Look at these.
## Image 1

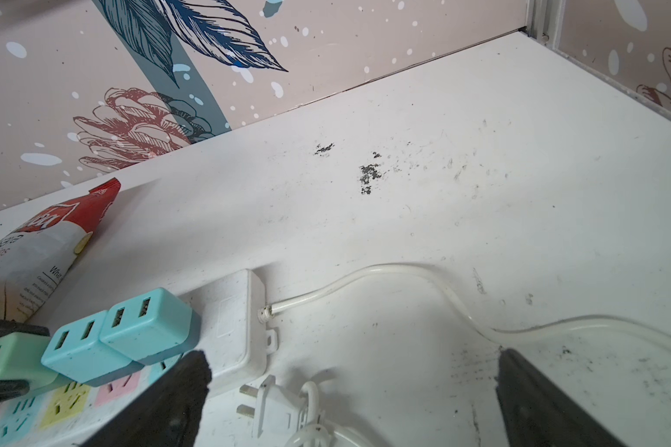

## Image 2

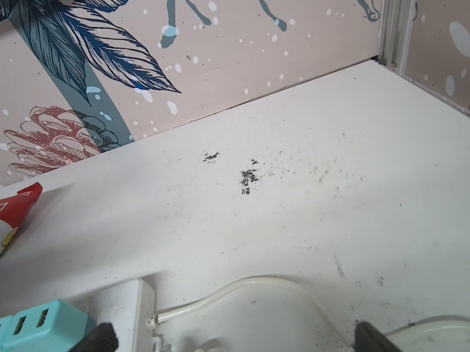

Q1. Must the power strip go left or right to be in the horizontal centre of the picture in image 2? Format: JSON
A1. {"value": "right"}

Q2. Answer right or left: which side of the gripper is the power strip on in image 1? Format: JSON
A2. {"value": "left"}

